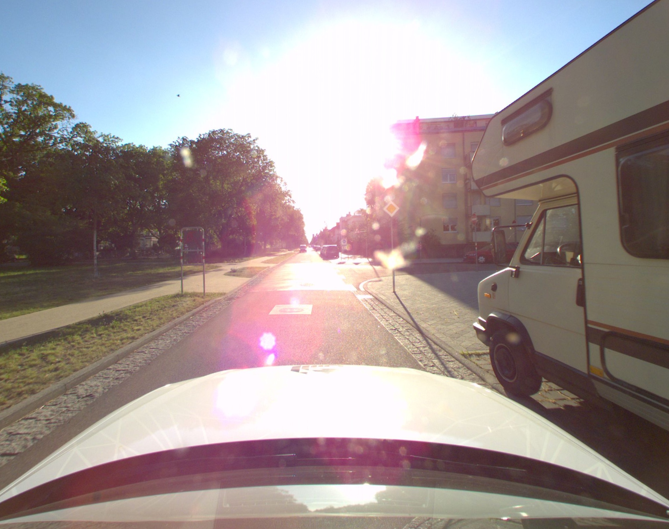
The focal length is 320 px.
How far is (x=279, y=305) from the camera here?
8.58m

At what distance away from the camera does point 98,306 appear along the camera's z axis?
26.5ft

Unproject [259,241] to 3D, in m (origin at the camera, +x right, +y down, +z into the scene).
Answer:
(-14.37, -4.43, 59.64)

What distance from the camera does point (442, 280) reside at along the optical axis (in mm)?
13684

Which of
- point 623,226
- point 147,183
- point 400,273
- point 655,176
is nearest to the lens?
point 655,176

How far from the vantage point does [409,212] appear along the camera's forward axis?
36.3m

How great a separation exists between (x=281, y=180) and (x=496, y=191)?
105 ft

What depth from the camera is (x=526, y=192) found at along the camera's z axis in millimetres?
2999

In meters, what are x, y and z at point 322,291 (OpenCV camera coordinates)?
(-0.48, 0.90, 11.24)

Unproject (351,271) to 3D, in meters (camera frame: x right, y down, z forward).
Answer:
(0.88, 0.38, 18.71)

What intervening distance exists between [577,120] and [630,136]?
16.2 inches

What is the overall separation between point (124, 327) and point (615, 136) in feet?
24.8

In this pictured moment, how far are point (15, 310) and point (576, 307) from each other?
10.4 meters

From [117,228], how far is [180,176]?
98.0 feet

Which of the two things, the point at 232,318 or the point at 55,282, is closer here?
the point at 232,318

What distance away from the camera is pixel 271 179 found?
32.4 m

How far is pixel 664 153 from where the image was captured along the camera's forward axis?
1.85m

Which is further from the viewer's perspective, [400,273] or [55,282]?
[400,273]

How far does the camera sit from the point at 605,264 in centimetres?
217

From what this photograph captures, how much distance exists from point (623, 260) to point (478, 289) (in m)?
1.99

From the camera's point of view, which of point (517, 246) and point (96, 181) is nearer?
point (517, 246)

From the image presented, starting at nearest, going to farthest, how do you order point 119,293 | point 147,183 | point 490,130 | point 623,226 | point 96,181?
point 623,226
point 490,130
point 119,293
point 96,181
point 147,183

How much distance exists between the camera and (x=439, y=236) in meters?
36.5
